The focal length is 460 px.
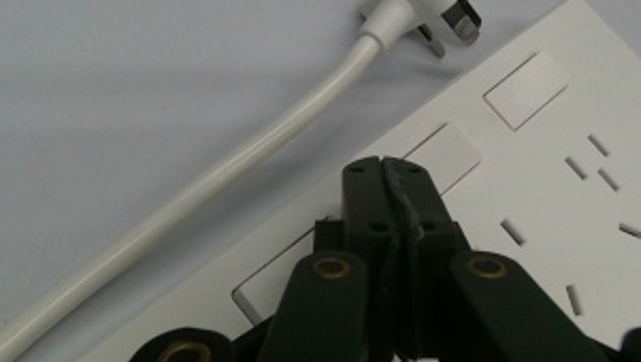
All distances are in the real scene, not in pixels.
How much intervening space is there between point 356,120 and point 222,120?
4.2 cm

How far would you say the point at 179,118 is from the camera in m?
0.140

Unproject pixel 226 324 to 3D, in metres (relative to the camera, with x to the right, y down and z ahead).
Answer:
(-0.020, 0.031, 0.099)

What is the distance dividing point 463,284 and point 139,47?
0.403ft

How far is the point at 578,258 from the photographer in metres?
0.118

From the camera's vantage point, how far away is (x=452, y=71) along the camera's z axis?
0.535 feet

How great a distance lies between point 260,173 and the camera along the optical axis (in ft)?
0.456

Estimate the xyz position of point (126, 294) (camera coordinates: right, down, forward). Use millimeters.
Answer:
(-50, 30, 122)

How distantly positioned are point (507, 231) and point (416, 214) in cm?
4.9

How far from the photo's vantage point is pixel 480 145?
12.5 cm

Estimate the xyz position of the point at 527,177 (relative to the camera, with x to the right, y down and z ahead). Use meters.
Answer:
(0.057, -0.001, 0.124)

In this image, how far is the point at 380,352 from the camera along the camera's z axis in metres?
0.078

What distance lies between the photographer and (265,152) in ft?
0.407

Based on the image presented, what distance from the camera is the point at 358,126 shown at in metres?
0.150

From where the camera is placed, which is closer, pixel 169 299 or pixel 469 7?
pixel 169 299

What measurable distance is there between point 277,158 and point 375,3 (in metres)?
0.058

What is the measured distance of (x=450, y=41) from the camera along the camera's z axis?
0.167m

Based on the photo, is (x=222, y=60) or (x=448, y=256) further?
(x=222, y=60)

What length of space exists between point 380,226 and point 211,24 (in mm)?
103

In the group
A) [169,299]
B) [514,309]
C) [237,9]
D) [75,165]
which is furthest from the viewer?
[237,9]

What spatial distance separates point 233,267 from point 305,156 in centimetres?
5.0

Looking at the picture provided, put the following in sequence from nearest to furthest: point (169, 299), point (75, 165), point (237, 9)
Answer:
point (169, 299), point (75, 165), point (237, 9)

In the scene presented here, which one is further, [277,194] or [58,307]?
[277,194]
